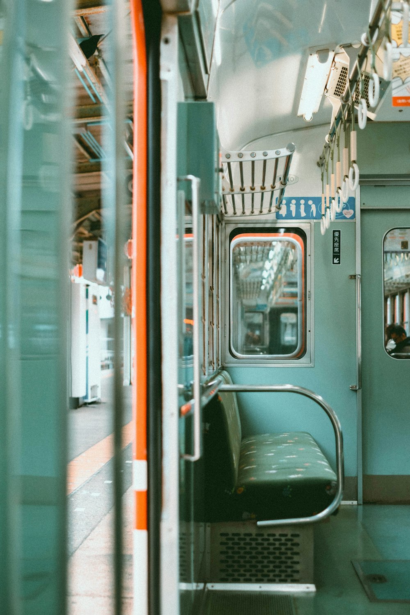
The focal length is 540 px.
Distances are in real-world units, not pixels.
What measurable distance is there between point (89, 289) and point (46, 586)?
30.2 feet

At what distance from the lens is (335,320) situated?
14.6 ft

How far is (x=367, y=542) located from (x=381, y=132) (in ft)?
10.2

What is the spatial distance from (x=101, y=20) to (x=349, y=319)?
9.19 feet

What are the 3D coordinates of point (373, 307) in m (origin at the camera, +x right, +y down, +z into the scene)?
(1.37, 0.00, 4.43)

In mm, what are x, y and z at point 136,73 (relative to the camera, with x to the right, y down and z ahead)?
(-207, -711, 1649)

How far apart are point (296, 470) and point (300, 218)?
223 centimetres

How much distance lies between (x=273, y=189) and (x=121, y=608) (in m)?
2.82

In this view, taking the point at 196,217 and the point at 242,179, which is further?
the point at 242,179

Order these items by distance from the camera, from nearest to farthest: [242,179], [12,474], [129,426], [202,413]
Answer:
1. [12,474]
2. [202,413]
3. [242,179]
4. [129,426]

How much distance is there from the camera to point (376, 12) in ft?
7.20

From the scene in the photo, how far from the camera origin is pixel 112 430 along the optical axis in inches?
51.6

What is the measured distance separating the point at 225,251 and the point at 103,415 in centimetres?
520

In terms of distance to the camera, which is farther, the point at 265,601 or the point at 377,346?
the point at 377,346

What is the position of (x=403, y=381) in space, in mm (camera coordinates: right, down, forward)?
(1601, 600, 4383)

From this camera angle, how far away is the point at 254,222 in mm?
4559

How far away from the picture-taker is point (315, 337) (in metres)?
4.46

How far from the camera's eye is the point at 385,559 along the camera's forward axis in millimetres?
3189

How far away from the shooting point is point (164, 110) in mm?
1658

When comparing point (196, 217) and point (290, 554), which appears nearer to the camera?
point (196, 217)

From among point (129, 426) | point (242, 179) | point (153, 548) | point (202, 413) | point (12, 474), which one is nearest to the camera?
point (12, 474)

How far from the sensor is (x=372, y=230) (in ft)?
14.6

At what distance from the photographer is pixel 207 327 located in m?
3.38
